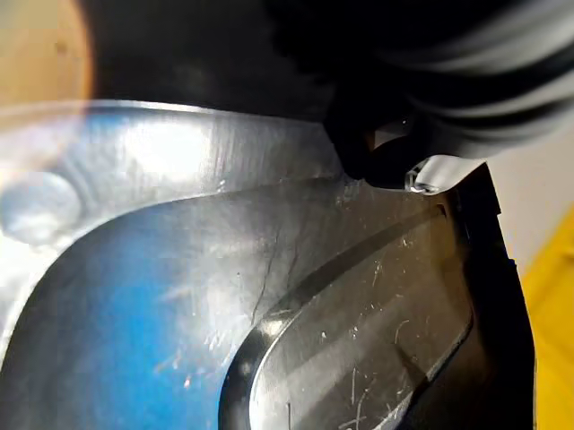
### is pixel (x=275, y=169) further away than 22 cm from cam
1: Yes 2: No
2

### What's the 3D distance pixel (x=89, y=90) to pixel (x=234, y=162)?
5 cm

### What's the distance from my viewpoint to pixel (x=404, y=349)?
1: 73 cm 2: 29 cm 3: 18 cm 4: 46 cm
3

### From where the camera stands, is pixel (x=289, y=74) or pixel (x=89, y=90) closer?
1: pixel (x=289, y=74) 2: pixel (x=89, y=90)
2

